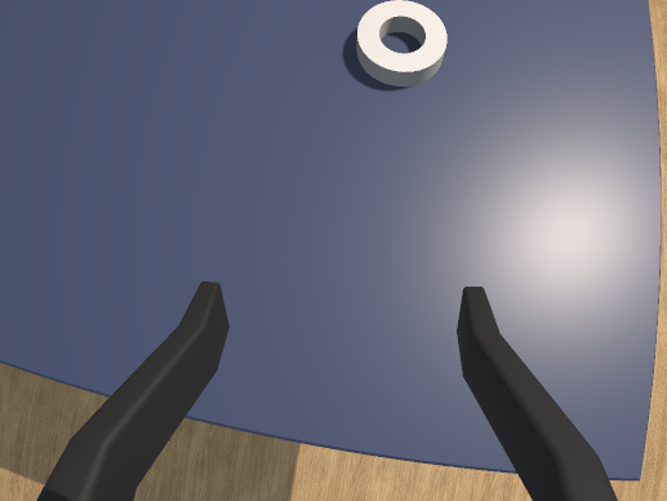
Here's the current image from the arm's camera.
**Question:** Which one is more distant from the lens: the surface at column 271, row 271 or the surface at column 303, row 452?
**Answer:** The surface at column 303, row 452 is further.

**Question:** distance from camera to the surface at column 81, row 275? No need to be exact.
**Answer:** Maybe 34 centimetres.

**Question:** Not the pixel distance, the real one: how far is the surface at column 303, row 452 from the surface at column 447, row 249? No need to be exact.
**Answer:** Best guess: 87 centimetres.

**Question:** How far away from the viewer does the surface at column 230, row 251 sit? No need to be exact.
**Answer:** About 34 centimetres.

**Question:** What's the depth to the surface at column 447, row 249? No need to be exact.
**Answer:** It's about 34 centimetres away.

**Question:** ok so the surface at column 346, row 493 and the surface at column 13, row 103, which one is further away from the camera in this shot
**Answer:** My answer is the surface at column 346, row 493.

